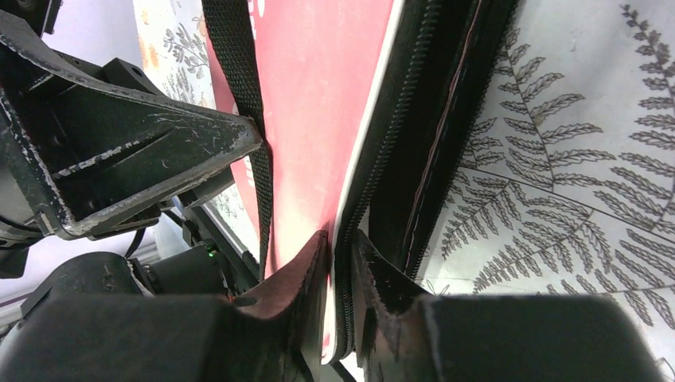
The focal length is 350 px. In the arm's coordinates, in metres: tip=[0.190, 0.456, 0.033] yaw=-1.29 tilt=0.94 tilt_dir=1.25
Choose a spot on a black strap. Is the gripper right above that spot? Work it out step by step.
Black strap: pixel (231, 41)
Spot straight below the gripper: (380, 218)
Offset right in the image ≈ -0.048 m
Offset up in the image ≈ 0.079 m
Image right, in the arm's axes = (cos(yaw), sin(yaw)) = (cos(-1.29), sin(-1.29)) = (0.277, -0.961)
Image up, in the arm's axes = (-sin(yaw), cos(yaw)) = (0.961, 0.277)
Move = offset right · image right + offset up · image up = -0.048 · (0.277, -0.961) + 0.079 · (0.961, 0.277) = (0.063, 0.068) m
Goal = tip + move = (0.190, 0.456) + (0.063, 0.068) = (0.253, 0.524) m
Distance to move = √(0.063² + 0.068²) = 0.093 m
Lined up (within 0.02 m)? 0.093 ≥ 0.02, so no
